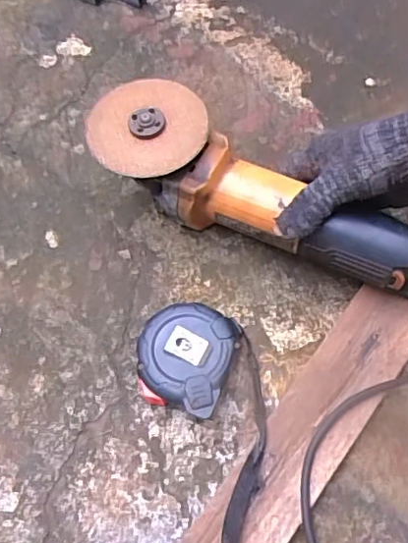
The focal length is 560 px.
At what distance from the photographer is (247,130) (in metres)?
0.56

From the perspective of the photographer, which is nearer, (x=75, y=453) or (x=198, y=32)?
(x=75, y=453)

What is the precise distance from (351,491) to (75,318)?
26.2cm

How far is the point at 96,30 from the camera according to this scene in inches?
24.46

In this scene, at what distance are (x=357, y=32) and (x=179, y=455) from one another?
475 mm

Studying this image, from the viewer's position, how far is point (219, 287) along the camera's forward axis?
1.615 ft

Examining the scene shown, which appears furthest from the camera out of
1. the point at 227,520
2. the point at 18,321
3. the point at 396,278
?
the point at 18,321

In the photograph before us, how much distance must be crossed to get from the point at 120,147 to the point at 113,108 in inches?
1.62

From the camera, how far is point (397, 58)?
0.59 metres

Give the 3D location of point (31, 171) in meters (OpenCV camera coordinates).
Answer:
(-0.165, -0.096, 0.546)

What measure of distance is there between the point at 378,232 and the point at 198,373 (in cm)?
17.5

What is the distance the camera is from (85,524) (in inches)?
16.21

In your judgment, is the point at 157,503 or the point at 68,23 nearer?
the point at 157,503

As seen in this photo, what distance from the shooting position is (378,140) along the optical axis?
1.296ft

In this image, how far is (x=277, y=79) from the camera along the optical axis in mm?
586

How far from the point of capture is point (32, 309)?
0.48m

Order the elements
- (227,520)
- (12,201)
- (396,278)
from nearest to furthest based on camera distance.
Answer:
(227,520) < (396,278) < (12,201)

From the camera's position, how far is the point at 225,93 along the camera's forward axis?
1.902 feet

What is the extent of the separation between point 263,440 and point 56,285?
0.733 ft

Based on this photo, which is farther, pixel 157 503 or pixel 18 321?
pixel 18 321

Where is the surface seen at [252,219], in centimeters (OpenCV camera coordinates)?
(3.9, -4.2, 45.6)

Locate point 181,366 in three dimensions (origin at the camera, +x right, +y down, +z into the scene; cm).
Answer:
(-1.7, 7.3, 42.5)

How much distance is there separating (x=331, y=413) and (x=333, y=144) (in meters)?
0.20
